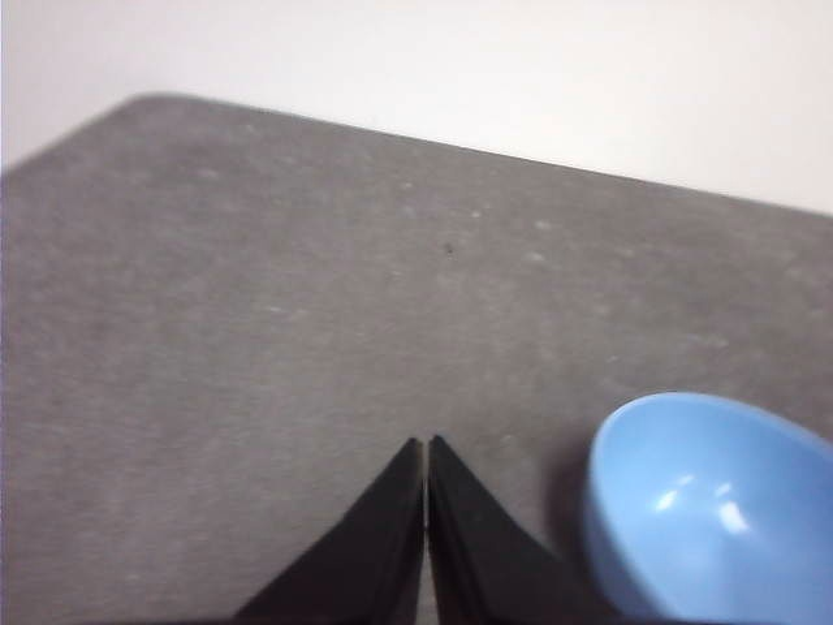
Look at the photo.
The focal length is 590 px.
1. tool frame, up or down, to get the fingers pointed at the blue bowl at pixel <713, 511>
Down.
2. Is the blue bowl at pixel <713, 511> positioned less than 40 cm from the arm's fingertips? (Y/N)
Y.
